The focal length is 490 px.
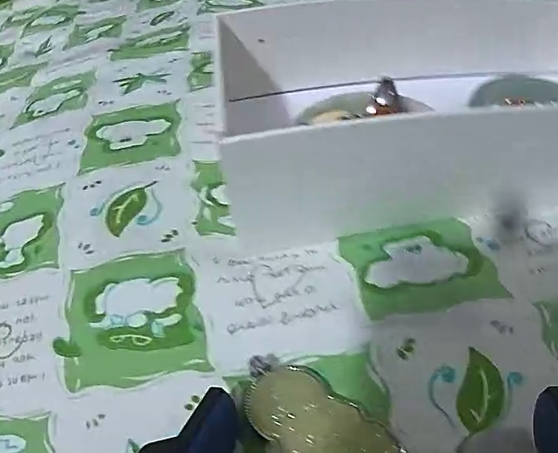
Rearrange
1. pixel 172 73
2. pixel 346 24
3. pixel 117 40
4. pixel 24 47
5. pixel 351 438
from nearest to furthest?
1. pixel 351 438
2. pixel 346 24
3. pixel 172 73
4. pixel 117 40
5. pixel 24 47

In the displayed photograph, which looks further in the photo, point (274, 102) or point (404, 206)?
point (274, 102)

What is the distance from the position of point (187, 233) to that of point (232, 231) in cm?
1.6

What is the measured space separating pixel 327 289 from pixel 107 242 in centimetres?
7.9

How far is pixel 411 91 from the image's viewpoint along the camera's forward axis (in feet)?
0.714

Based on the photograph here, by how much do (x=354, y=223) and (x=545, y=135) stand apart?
0.229ft

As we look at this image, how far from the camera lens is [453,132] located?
0.136 meters

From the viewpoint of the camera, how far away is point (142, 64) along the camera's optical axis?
0.836 ft

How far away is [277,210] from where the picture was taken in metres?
0.149

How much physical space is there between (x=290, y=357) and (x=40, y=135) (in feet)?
0.555

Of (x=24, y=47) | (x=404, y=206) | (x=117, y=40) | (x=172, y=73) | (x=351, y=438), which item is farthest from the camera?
(x=24, y=47)

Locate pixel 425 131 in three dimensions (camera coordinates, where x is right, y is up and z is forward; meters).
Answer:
(0.041, 0.028, 0.135)

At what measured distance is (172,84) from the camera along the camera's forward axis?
0.236 m

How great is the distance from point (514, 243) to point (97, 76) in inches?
8.84

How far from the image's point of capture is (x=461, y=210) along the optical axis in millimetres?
160

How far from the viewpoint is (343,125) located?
13.0 cm

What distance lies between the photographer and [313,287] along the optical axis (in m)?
0.147

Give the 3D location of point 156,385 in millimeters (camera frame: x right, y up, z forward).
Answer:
(-35, -43, 129)

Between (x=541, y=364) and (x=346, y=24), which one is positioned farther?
(x=346, y=24)

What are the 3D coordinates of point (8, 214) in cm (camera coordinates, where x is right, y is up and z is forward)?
(-11.4, 0.7, 18.2)

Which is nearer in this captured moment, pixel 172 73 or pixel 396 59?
pixel 396 59

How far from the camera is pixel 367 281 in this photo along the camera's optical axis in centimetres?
14.7

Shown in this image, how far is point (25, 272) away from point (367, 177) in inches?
4.83
